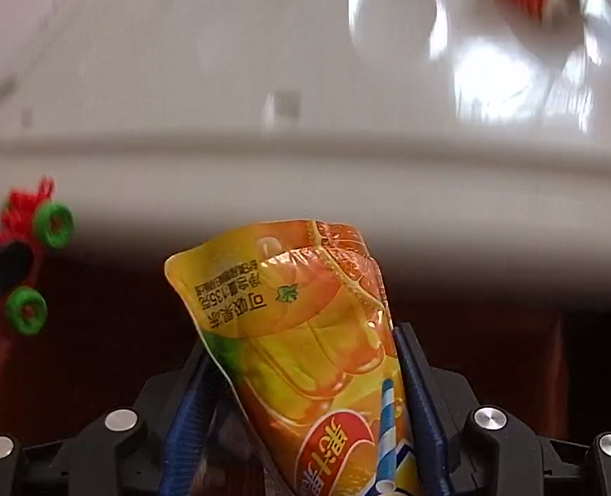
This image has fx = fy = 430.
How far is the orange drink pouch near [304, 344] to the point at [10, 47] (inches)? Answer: 30.8
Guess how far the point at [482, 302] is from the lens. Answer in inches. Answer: 8.3
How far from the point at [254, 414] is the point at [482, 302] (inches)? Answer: 6.3
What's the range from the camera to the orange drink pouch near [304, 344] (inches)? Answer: 3.6
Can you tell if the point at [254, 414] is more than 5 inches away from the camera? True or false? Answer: False.
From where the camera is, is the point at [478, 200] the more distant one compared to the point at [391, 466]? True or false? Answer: True.
